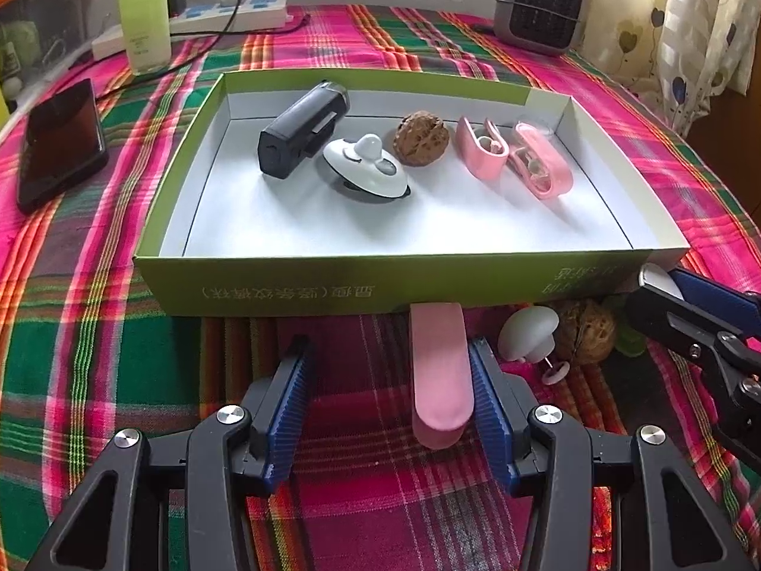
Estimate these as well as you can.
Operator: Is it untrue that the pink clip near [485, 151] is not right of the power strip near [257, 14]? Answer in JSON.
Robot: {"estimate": "yes"}
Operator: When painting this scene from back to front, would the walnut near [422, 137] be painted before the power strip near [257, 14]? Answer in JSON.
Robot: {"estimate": "no"}
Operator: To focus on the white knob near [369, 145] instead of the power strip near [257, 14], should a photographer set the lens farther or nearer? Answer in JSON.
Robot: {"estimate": "nearer"}
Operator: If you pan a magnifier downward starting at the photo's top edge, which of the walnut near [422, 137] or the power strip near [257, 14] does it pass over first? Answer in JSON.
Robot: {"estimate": "the power strip"}
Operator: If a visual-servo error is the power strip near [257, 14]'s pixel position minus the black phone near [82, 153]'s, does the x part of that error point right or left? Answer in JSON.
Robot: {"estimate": "right"}
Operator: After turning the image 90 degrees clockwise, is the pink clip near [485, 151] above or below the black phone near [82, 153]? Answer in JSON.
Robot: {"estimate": "below"}
